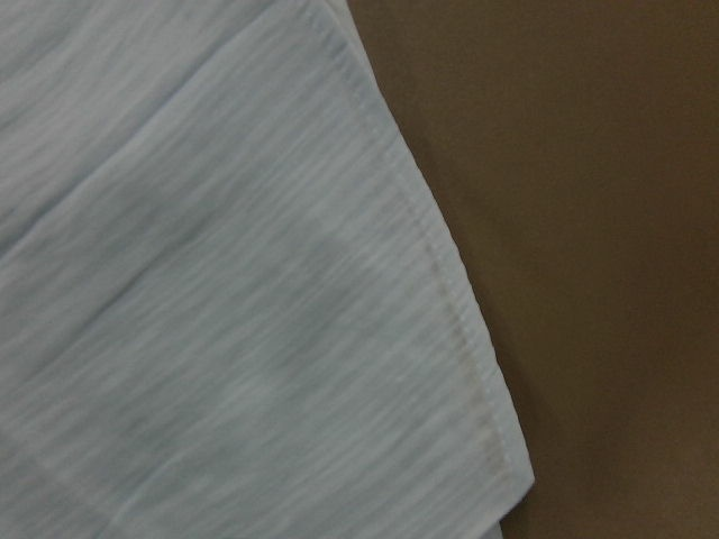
The distance between the lens and the point at x=652, y=271 is 15.3 centimetres.
The camera is separated from the point at x=76, y=241 by 15.3 centimetres.
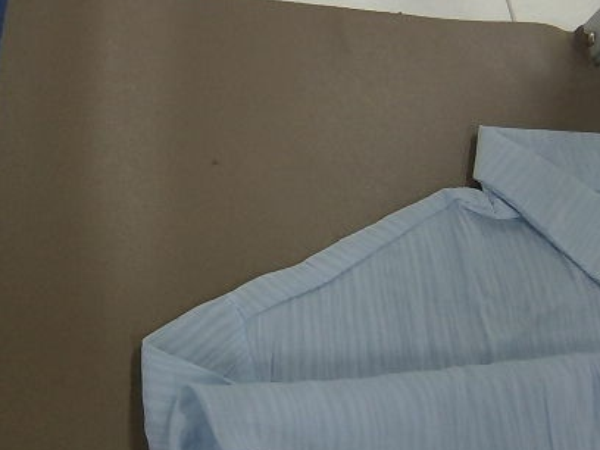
The distance between the lens and the point at x=211, y=412 is 29.6 centimetres.
The camera is separated from the point at x=381, y=31 by 42.1 centimetres.
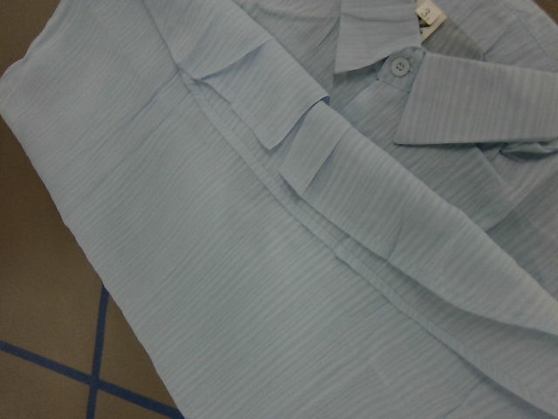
The distance between the lens and the point at x=217, y=23 is 33.1 centimetres.
The camera is separated from the point at x=422, y=37 by 28.1 centimetres.
